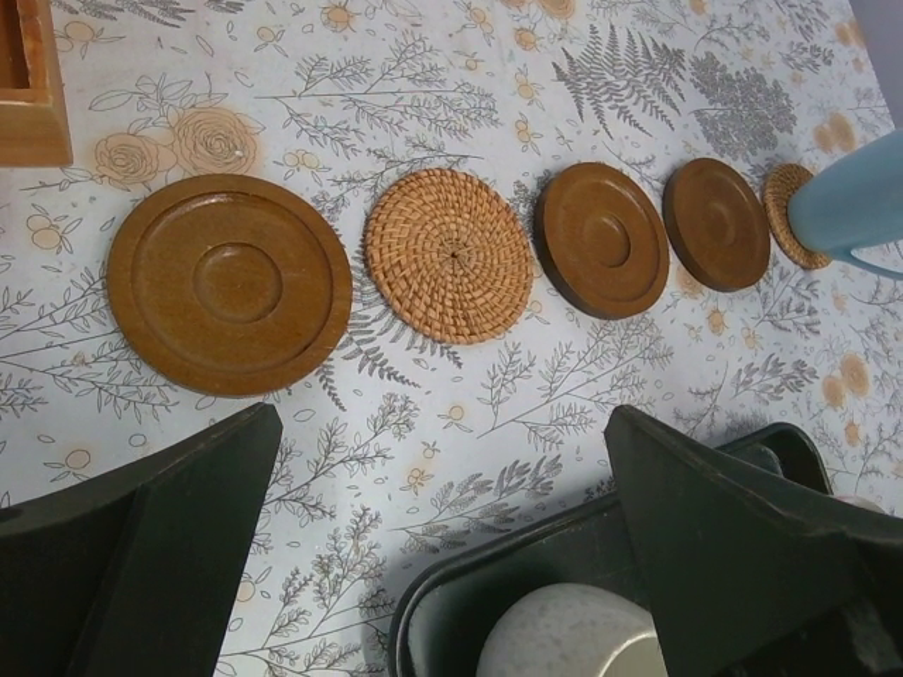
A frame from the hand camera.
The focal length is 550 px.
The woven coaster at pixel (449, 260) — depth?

Depth: 12.5 in.

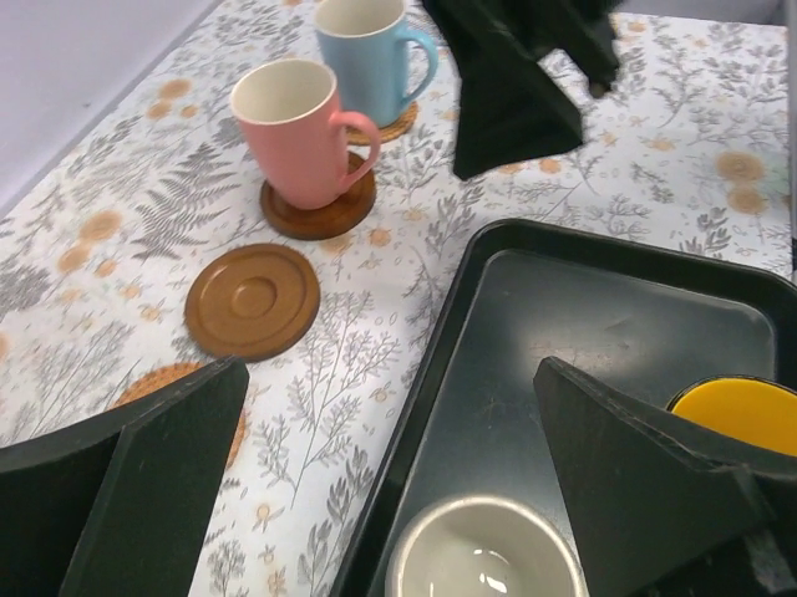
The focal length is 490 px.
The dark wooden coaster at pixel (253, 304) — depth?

Depth: 15.4 in.

